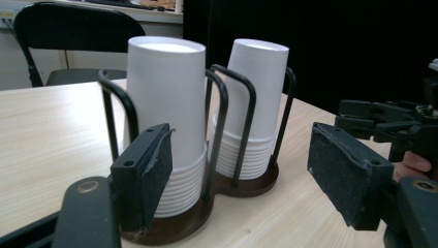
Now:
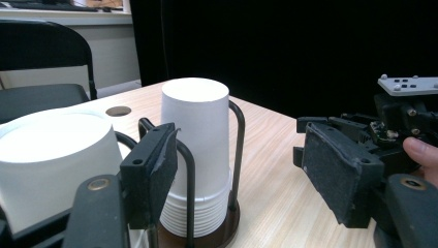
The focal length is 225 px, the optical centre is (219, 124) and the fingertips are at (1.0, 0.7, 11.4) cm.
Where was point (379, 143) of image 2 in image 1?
[423, 120]
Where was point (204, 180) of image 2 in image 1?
[258, 120]
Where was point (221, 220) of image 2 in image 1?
[263, 171]
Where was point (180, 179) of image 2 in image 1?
[238, 118]
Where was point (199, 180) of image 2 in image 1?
[254, 121]
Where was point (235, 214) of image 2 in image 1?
[274, 171]
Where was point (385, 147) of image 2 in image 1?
[428, 122]
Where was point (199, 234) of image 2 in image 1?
[244, 176]
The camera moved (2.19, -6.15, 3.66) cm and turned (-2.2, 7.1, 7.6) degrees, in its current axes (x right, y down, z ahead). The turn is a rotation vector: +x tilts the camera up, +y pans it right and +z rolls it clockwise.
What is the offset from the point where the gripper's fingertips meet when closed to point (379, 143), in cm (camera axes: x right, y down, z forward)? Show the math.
Same point in image 1: (423, 120)
Lens distortion: small
Without the rotation = (423, 120) rotated by (2.2, -7.1, -7.6) degrees = (375, 89)
Shift in y = 89 − 143 = -54 px
Pixels from centre = 89 − 124 = -35 px
Depth = (focal length × move down − pixels from centre × move ahead) / shift = (225 × (-6.15) − (-35) × 3.66) / (-54) = (-1383.75 − (-128.1)) / (-54) = -1255.65 / (-54) = 23.3 cm
Right of the camera ≈ 16.7 cm
Down from the camera ≈ 2.0 cm
From the fingertips = (right, down, depth) − fingertips = (16.7, 2.0, 23.3) − (1.0, 0.7, 11.4) = (15.7, 1.3, 11.9) cm
Would the fingertips close on that exact spot? no
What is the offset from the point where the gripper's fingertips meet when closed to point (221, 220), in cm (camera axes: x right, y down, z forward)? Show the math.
Same point in image 1: (263, 171)
Lens distortion: small
Without the rotation = (263, 171) rotated by (2.2, -7.1, -7.6) degrees = (240, 157)
Shift in y = 157 − 220 = -63 px
Pixels from centre = 157 − 124 = 33 px
Depth = (focal length × move down − pixels from centre × move ahead) / shift = (225 × (-6.15) − 33 × 3.66) / (-63) = (-1383.75 − 120.78) / (-63) = -1504.53 / (-63) = 23.9 cm
Right of the camera = (x − centre x) × depth / focal length = (221 − 219) × 23.9 / 225 = 0.2 cm
Down from the camera = (y − centre y) × depth / focal length = (220 − 124) × 23.9 / 225 = 10.2 cm
From the fingertips = (right, down, depth) − fingertips = (0.2, 10.2, 23.9) − (1.0, 0.7, 11.4) = (-0.8, 9.5, 12.5) cm
Would the fingertips close on that exact spot? no
